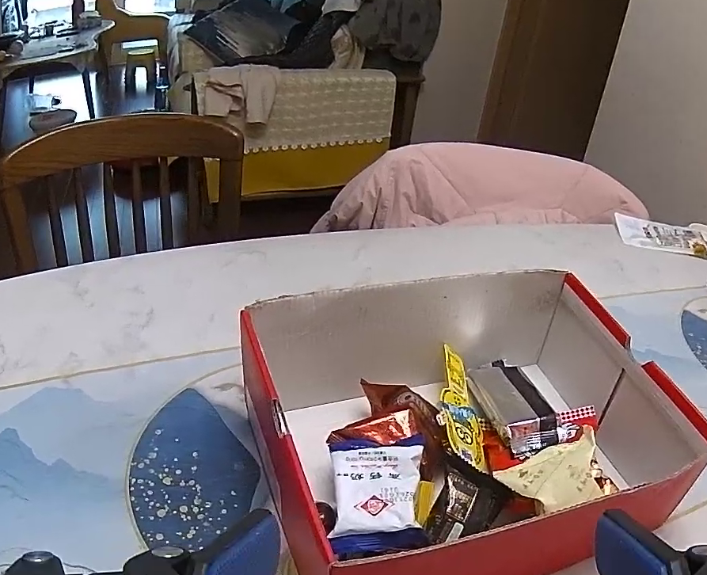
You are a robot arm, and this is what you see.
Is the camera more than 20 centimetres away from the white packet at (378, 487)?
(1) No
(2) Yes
(2)
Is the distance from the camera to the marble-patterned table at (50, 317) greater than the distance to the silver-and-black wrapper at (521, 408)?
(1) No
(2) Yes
(2)
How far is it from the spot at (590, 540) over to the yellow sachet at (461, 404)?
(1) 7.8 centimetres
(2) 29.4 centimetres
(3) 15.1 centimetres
(3)
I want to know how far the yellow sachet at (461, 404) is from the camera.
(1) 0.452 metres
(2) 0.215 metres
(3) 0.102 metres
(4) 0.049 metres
(1)
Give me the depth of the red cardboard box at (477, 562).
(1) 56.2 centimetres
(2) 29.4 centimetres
(2)
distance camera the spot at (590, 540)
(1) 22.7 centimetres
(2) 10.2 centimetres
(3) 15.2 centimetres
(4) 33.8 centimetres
(4)
